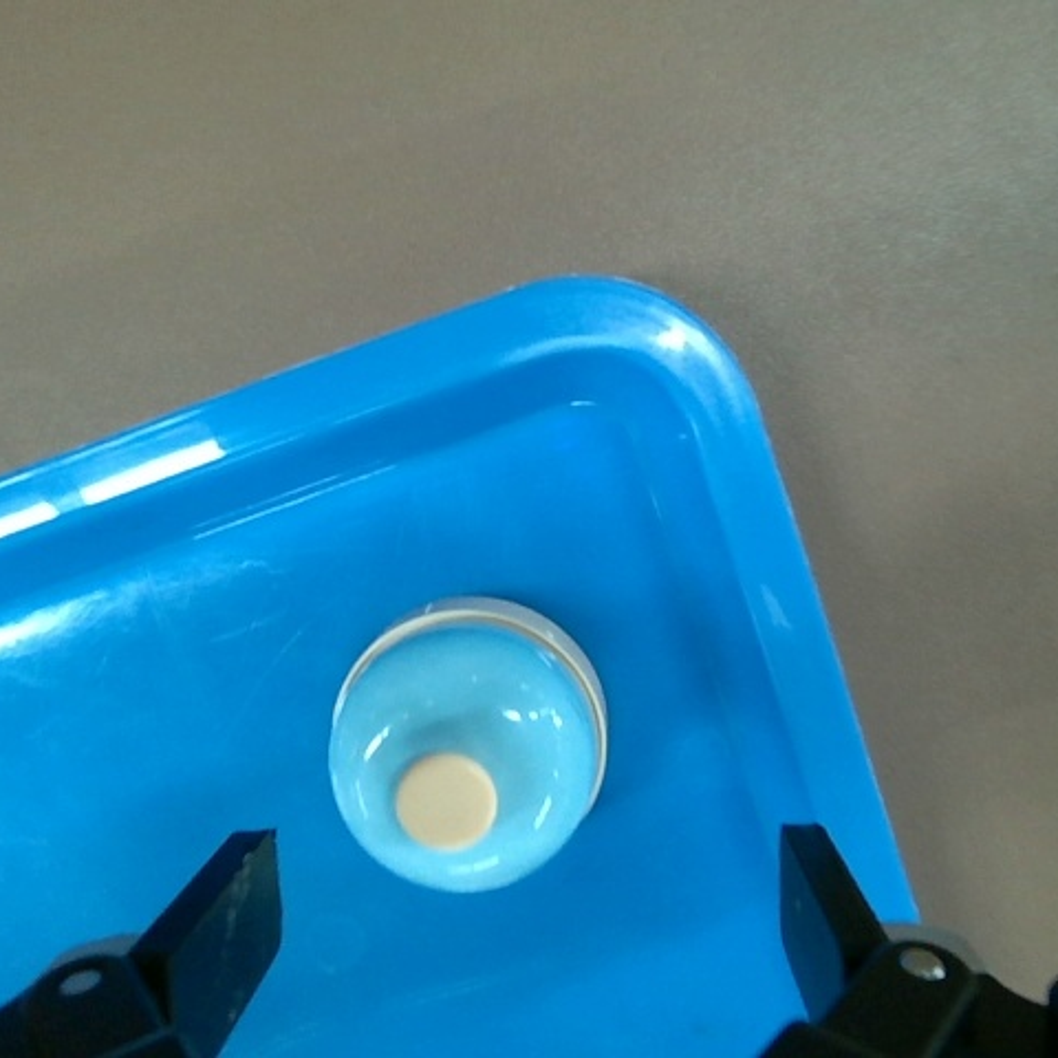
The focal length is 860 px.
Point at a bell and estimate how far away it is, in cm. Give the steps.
Pixel: (463, 739)
Edge pixels: (468, 598), (468, 891)
Size in pixels = 891 − 598 = 293 px
True size ≈ 6.2 cm
Depth = focal length × true size / size in pixels = 860 × 6.2 / 293 = 18.2 cm
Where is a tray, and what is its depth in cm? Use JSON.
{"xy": [759, 508], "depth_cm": 16.7}
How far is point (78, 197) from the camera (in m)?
0.20
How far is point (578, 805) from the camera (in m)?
0.18
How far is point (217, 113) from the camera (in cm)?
19.4
